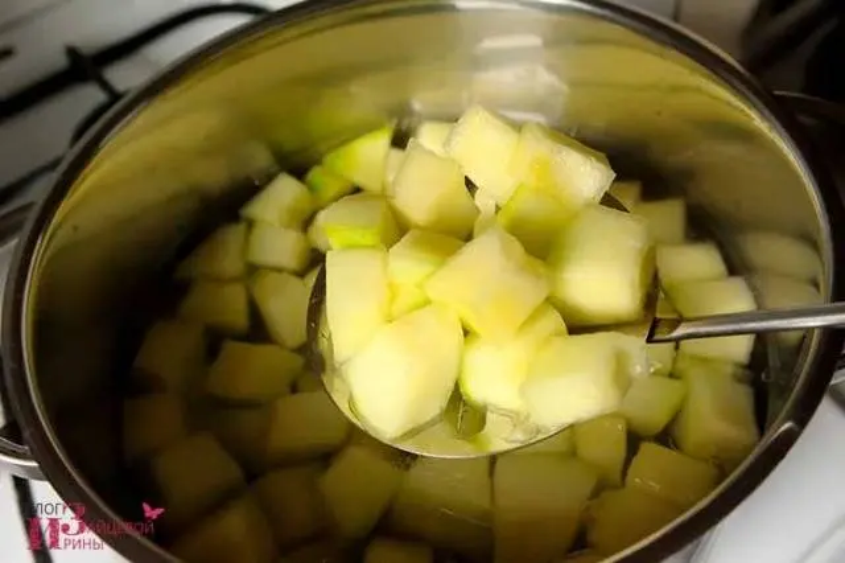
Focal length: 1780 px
depth to the pale yellow zucchini cube located at [490, 284]: 363 mm
depth of the zucchini piece in spoon located at [432, 193]: 401 mm
point-to-point distance the zucchini piece in spoon located at [432, 193]–the pale yellow zucchini cube located at [490, 284]: 45 mm
3D dist the spot at [297, 327] to the diced zucchini cube located at [407, 372]: 58 mm
the diced zucchini cube located at [407, 372] distance from lens: 367 mm
depth reading for the spot at [342, 37]: 416 mm
